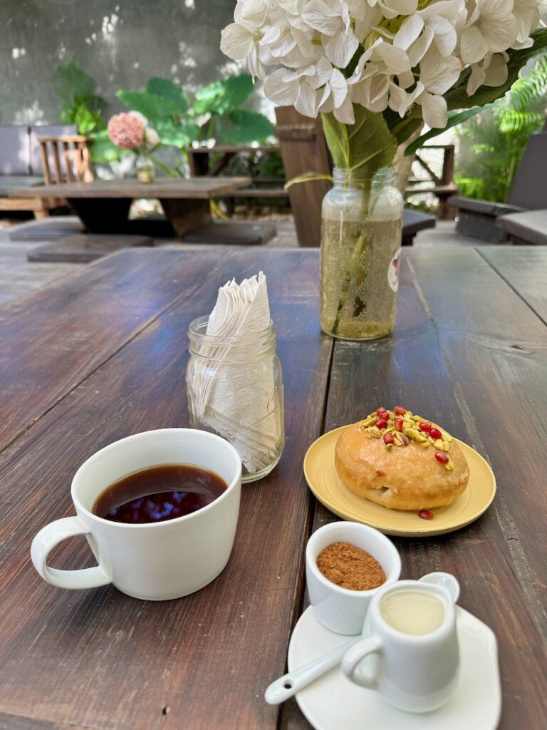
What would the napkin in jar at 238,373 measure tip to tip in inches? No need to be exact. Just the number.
5
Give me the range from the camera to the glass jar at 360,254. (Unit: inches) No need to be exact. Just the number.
30
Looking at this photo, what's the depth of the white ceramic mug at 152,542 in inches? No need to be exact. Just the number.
17
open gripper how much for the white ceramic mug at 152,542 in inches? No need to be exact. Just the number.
4
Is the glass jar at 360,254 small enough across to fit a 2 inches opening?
Nope
